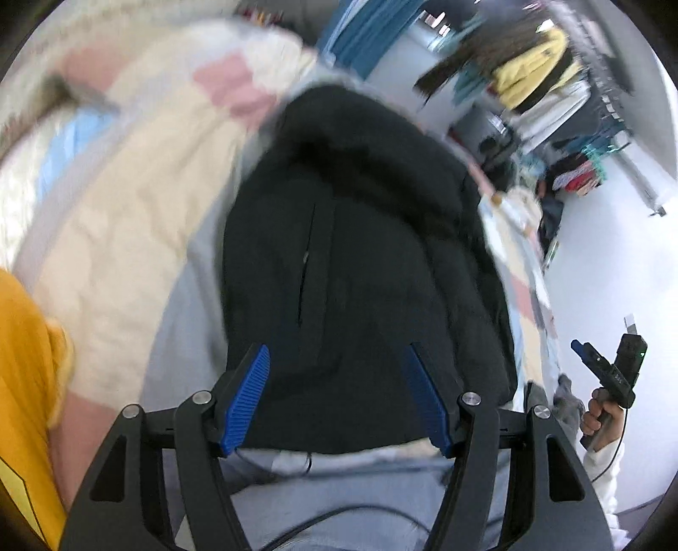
Is the black puffer jacket at (365, 263) more remote from the camera than the spot at (421, 88)?
No
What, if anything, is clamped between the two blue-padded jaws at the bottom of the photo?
Nothing is clamped between the jaws, which are wide open.
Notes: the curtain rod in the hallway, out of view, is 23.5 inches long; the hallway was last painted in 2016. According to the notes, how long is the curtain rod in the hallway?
The curtain rod in the hallway is 23.5 inches long.
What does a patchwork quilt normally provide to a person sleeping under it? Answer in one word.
Warmth
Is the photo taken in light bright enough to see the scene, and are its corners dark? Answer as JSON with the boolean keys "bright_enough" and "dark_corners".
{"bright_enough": true, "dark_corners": true}
